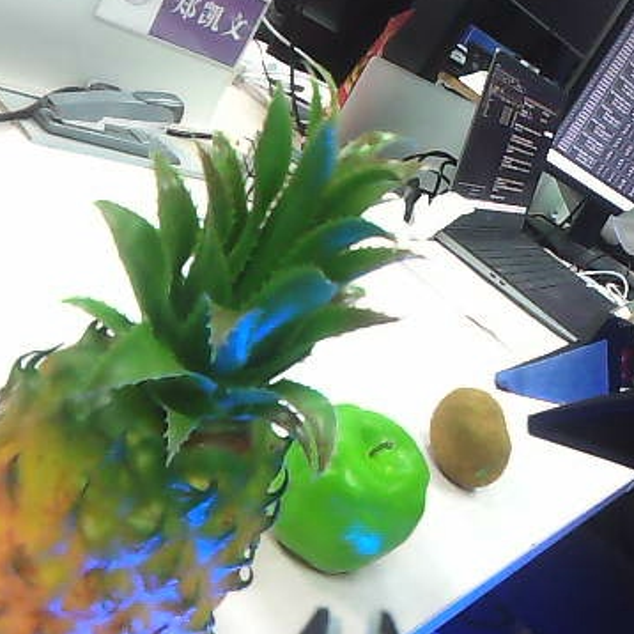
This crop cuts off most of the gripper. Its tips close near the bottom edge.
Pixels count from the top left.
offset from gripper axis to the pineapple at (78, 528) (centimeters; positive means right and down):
-8.5, +7.7
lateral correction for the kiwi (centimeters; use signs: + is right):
+3.3
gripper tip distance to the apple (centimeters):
29.2
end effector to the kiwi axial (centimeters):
36.1
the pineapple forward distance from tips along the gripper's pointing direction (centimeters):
9.2
